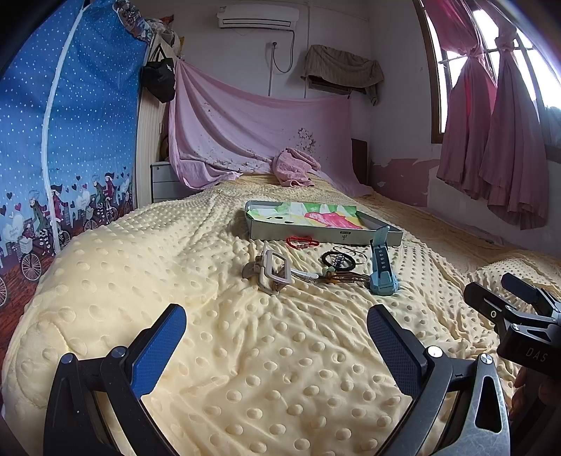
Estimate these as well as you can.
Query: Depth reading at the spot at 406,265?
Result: approximately 34.5 centimetres
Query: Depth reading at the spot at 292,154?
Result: approximately 159.0 centimetres
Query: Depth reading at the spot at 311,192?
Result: approximately 112.0 centimetres
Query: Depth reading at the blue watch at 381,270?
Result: approximately 26.8 centimetres
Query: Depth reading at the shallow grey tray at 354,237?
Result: approximately 41.4 centimetres
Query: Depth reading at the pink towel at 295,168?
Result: approximately 142.1 centimetres
